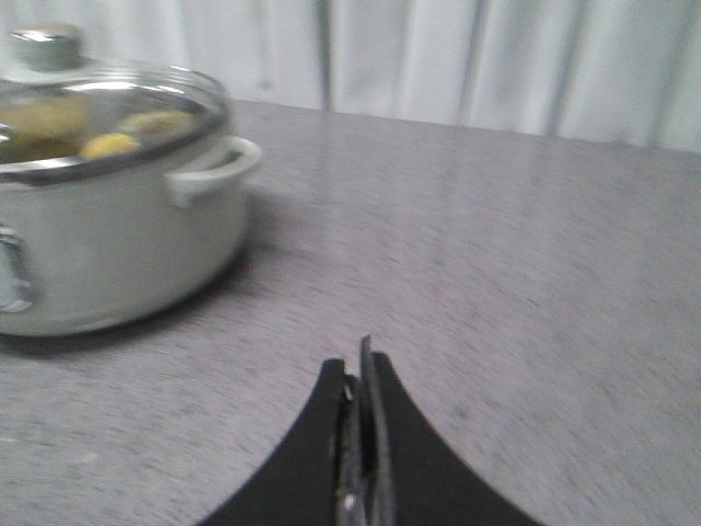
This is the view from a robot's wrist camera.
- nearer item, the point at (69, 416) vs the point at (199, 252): the point at (69, 416)
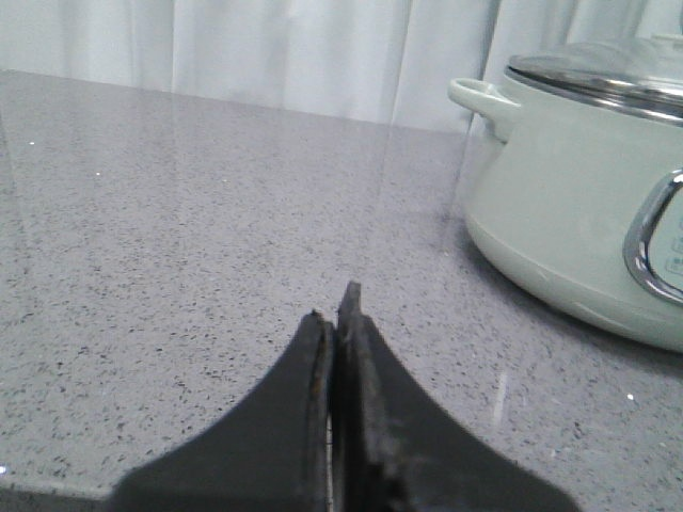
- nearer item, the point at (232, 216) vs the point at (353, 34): the point at (232, 216)
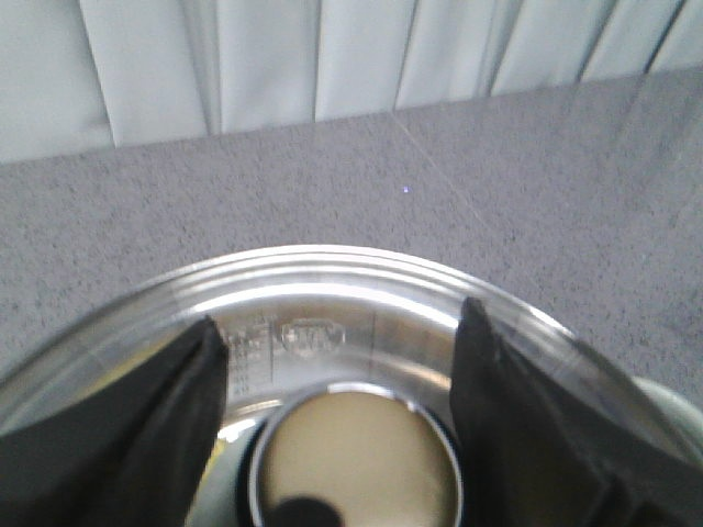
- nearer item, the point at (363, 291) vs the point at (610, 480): the point at (610, 480)
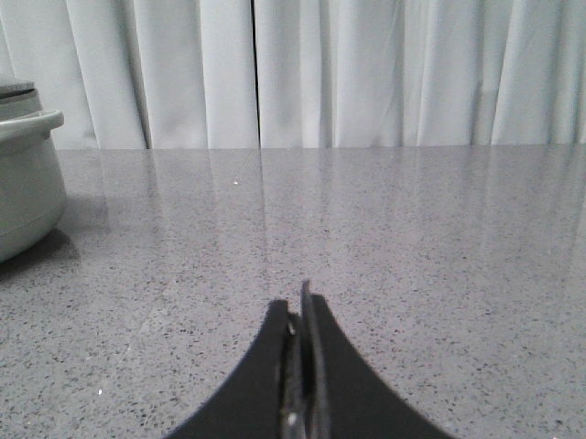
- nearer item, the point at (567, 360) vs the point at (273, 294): the point at (567, 360)
